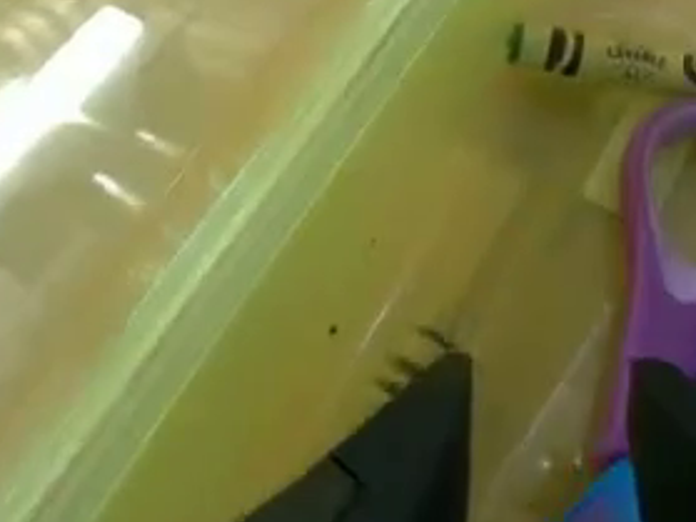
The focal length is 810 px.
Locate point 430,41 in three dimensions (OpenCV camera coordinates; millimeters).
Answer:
(13, -34, 125)

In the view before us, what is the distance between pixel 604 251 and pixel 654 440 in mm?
58

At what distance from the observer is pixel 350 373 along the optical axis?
0.440 feet

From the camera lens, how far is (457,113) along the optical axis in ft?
0.497

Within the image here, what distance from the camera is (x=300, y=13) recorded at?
171 millimetres

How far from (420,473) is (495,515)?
59 mm

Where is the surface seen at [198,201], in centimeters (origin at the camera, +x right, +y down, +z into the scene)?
(-2.6, -1.1, 15.4)

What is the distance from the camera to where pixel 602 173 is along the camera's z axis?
147 mm

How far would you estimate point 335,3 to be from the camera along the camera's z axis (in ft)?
0.563

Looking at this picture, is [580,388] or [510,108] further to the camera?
[510,108]

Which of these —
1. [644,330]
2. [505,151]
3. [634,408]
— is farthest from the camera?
[505,151]

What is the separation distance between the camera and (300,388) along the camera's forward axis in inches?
5.22

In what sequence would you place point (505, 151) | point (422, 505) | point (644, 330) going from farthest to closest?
1. point (505, 151)
2. point (644, 330)
3. point (422, 505)

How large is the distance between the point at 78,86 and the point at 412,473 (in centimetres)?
12.2

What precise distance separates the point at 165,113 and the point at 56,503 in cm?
8.3

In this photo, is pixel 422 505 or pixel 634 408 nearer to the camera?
pixel 422 505

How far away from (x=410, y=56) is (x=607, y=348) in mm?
58

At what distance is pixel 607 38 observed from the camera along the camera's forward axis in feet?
0.483

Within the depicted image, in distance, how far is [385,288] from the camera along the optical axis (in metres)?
0.140

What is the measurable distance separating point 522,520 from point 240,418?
46 millimetres

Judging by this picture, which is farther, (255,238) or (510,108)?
(510,108)

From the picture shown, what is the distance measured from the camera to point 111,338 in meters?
0.143

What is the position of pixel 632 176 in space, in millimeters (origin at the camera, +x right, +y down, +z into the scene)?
(51, -15, 138)
